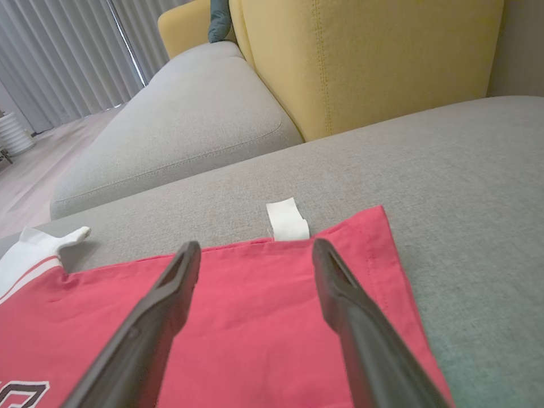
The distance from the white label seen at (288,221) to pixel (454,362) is 13.5 centimetres.
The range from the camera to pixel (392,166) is 27.3 centimetres.
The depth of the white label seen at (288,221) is 22.6 centimetres.
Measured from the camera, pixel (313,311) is 15.9 centimetres away.
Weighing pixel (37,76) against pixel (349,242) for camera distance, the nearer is pixel (349,242).
